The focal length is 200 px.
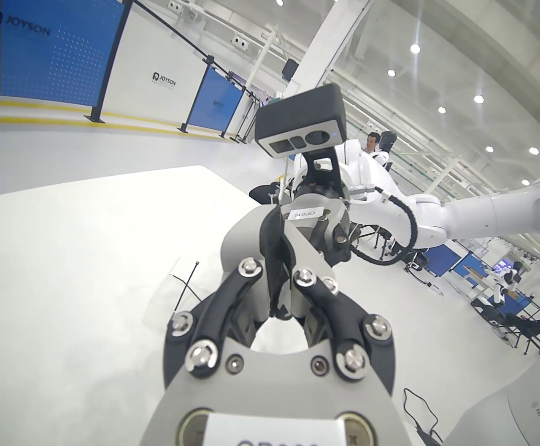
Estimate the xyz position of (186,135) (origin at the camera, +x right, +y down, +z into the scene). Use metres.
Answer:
(-1.381, -1.375, 3.127)

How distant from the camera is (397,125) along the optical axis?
4.653 meters

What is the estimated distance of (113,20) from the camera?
1.473 metres

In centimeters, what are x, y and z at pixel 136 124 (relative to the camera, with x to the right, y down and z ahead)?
(-165.7, -118.0, 232.9)

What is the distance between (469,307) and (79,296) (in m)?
4.850

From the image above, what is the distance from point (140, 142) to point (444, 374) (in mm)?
3619

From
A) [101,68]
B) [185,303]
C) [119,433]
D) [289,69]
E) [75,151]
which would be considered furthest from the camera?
[289,69]

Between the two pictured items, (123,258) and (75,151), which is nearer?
(123,258)

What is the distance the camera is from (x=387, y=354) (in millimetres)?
61

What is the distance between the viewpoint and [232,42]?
409.4 centimetres

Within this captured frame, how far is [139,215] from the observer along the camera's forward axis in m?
0.386

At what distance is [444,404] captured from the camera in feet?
4.265

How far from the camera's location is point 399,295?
2.391 m

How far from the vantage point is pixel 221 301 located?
0.076 meters

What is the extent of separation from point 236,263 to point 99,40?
8.276ft

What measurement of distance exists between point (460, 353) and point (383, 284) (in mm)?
1019

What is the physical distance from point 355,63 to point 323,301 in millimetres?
6005

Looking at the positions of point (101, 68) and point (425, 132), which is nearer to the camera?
point (101, 68)

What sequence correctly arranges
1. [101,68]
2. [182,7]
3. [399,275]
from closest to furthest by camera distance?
[101,68]
[399,275]
[182,7]

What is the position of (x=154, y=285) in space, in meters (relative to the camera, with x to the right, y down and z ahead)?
(-0.177, 0.093, 0.292)

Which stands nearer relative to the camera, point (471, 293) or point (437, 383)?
point (437, 383)

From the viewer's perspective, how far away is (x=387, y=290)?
2320 millimetres

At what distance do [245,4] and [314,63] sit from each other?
2251 mm
